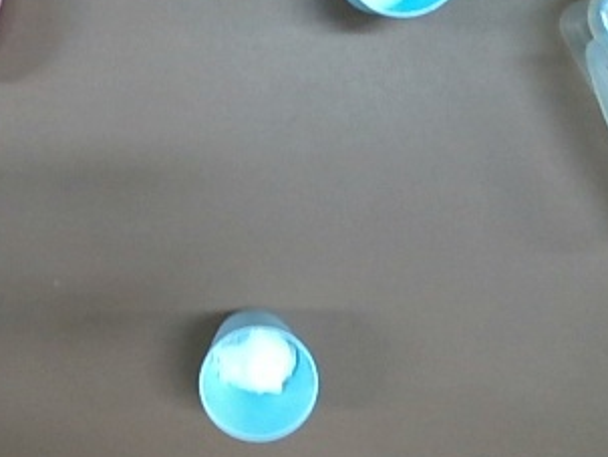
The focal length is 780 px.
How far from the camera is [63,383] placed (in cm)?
57.1

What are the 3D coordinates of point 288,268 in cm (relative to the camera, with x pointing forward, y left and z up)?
(57.5, 1.2, -3.0)

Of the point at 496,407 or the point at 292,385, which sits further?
the point at 496,407

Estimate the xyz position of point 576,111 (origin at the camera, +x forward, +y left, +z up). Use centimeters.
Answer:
(57.8, -19.1, 8.3)

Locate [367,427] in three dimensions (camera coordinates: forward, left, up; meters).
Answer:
(0.603, -0.047, -0.152)

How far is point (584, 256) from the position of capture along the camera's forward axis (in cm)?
59.7

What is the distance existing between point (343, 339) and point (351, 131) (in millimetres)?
153

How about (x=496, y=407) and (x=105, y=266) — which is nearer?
(x=105, y=266)

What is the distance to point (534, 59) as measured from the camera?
0.57 m

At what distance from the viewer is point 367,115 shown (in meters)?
0.56

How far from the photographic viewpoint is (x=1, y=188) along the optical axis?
541 mm

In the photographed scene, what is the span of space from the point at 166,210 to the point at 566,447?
0.35 meters

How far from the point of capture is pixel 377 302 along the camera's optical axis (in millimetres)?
587

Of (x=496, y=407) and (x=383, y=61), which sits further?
(x=496, y=407)

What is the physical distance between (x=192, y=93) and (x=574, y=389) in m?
0.36

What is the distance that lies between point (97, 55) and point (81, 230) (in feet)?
0.41

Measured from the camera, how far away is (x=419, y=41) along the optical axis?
558mm

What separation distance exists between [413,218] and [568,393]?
7.15 inches

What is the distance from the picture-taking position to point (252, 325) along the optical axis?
0.54 m

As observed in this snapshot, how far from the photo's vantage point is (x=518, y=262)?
1.944 ft

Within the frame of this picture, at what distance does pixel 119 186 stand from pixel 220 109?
91 mm
